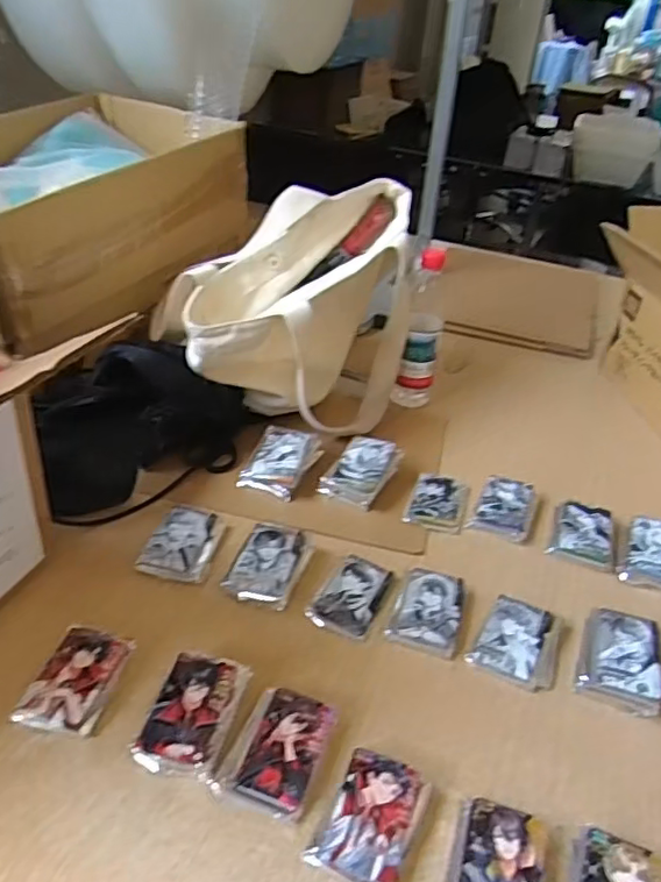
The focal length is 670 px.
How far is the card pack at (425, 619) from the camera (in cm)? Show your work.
Endpoints: (443, 573), (419, 649)
Actual size ≈ 7.5 cm
Size in the image = sqrt((443 - 419)^2 + (649 - 573)^2) = 80 px
Depth = focal length * actual size / size in the image = 670 * 7.5 / 80 = 62.8 cm
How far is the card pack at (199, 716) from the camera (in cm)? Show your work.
Endpoints: (201, 654), (154, 773)
Actual size ≈ 10.0 cm
Size in the image = sqrt((201 - 154)^2 + (773 - 654)^2) = 128 px
Depth = focal length * actual size / size in the image = 670 * 10.0 / 128 = 52.3 cm
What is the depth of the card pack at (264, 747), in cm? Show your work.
Endpoints: (300, 693), (252, 806)
Actual size ≈ 9.4 cm
Size in the image = sqrt((300 - 252)^2 + (806 - 693)^2) = 123 px
Depth = focal length * actual size / size in the image = 670 * 9.4 / 123 = 51.2 cm
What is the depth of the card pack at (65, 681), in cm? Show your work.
Endpoints: (97, 629), (47, 731)
Actual size ≈ 9.2 cm
Size in the image = sqrt((97 - 47)^2 + (731 - 629)^2) = 114 px
Depth = focal length * actual size / size in the image = 670 * 9.2 / 114 = 54.1 cm
